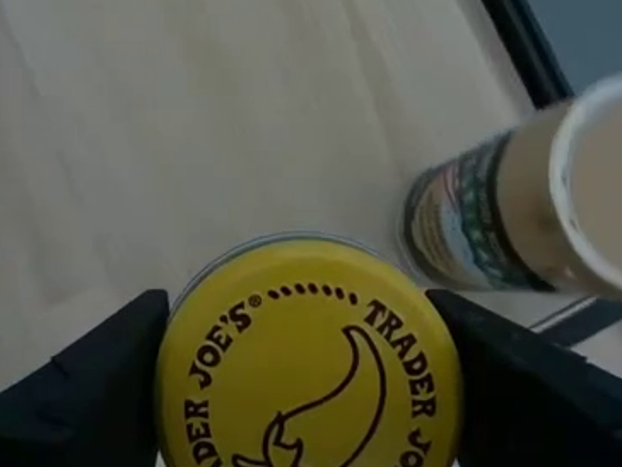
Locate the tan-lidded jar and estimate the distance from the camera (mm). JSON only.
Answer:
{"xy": [602, 197], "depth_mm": 150}

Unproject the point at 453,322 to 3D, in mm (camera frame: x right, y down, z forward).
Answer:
(22, 14, 92)

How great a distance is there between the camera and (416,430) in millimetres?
84

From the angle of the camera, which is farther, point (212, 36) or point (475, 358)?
point (212, 36)

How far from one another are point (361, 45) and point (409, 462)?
21.7 cm

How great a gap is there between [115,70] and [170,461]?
19.6 centimetres

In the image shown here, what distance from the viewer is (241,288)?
0.262ft

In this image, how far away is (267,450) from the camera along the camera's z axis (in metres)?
0.080

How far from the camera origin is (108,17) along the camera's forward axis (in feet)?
0.766

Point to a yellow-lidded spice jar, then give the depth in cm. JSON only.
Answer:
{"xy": [305, 378], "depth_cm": 8.0}

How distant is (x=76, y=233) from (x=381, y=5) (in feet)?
0.784

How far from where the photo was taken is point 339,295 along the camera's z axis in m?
0.081

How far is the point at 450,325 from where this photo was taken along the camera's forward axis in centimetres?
9.2

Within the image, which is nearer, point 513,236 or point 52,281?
point 513,236

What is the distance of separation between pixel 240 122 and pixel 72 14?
8.8 cm

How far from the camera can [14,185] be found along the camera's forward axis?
1.150 ft

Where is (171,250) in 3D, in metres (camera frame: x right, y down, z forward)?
(-0.060, 0.007, 0.230)

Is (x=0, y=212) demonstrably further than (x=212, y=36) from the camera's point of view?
Yes

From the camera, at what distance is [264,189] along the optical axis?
24.3 cm
